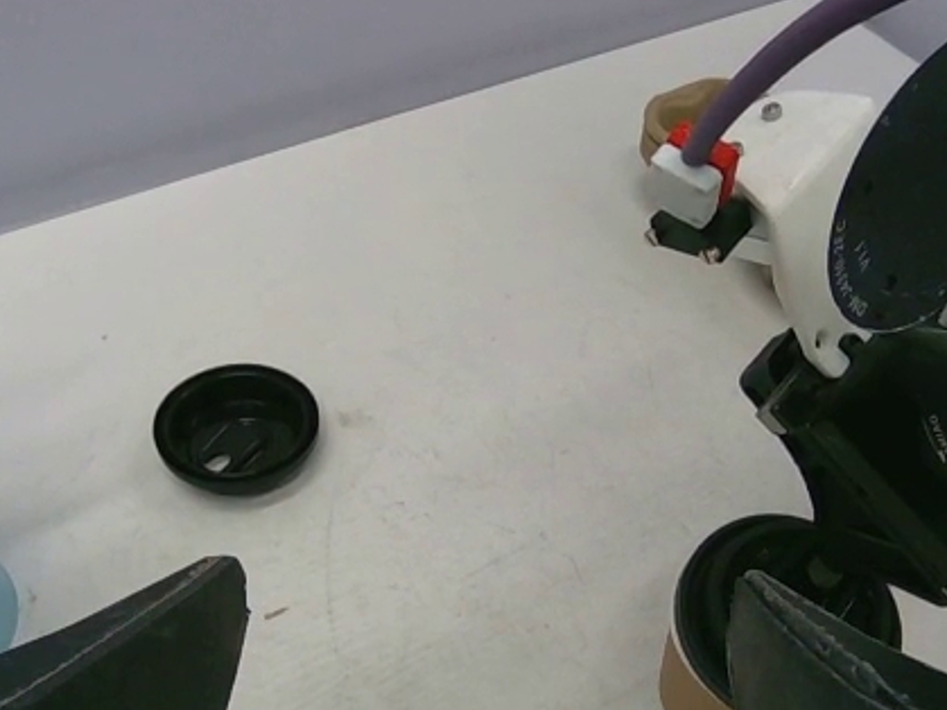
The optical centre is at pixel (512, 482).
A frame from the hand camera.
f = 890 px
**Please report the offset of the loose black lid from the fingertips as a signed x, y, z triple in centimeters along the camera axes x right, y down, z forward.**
(-15.1, -4.7, 35.9)

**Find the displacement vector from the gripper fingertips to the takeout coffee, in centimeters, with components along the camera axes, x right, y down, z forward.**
(8.6, 7.6, 22.8)

